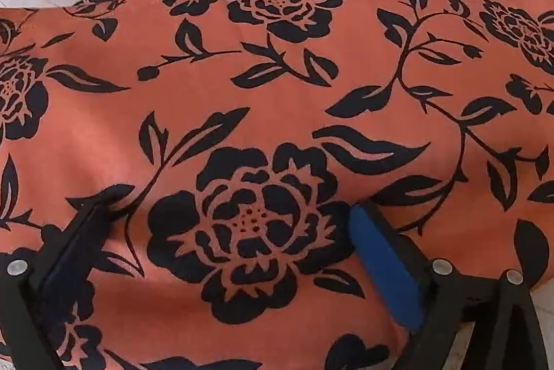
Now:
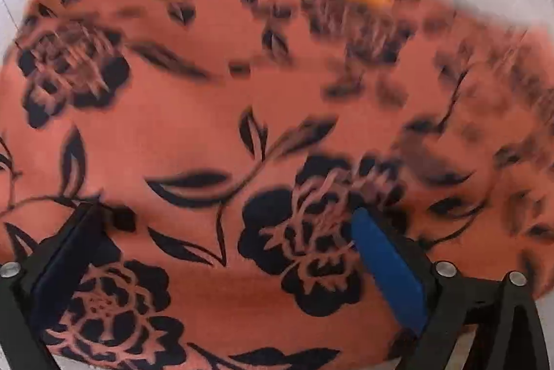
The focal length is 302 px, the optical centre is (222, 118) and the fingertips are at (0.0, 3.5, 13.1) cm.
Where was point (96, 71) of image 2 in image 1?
[24, 103]
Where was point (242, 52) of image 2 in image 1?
[153, 56]
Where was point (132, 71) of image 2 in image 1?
[50, 97]
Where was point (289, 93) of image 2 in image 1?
[196, 91]
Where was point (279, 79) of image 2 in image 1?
[186, 78]
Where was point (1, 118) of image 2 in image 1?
out of view
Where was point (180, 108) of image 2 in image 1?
[86, 125]
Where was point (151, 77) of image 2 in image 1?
[64, 100]
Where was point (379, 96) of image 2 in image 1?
[302, 76]
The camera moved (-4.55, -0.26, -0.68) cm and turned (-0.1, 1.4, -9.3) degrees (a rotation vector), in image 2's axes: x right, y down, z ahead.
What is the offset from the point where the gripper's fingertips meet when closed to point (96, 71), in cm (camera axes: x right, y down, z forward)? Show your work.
In image 1: (24, 103)
Lens distortion: too large to triangulate
Estimated depth ≈ 14.7 cm
Right of the camera ≈ -6.6 cm
Down from the camera ≈ -2.5 cm
Offset = (right, down, depth) - fingertips = (-6.6, -2.5, 14.7) - (0.0, 3.5, 13.1) = (-6.6, -6.0, 1.6) cm
Between the fingers? no
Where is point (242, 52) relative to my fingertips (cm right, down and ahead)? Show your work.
In image 1: (153, 56)
Lens distortion: small
Corrected for the turn = (153, 56) rotated by (0.1, -1.4, 9.3) degrees = (156, 44)
Shift in x = 156 - 242 = -86 px
Pixels from centre = 156 - 222 = -66 px
Depth = (focal length · move right - pixels from centre · move ahead) / shift = (302 · (-4.55) - (-66) · (-0.68)) / (-86) = (-1374.1 - 44.88) / (-86) = -1418.98 / (-86) = 16.5 cm
Right of the camera = (x - centre x) · depth / focal length = (242 - 222) · 16.5 / 302 = 1.1 cm
Down from the camera = (y - centre y) · depth / focal length = (52 - 118) · 16.5 / 302 = -3.6 cm
Offset = (right, down, depth) - fingertips = (1.1, -3.6, 16.5) - (0.0, 3.5, 13.1) = (1.1, -7.1, 3.4) cm
Between the fingers? no
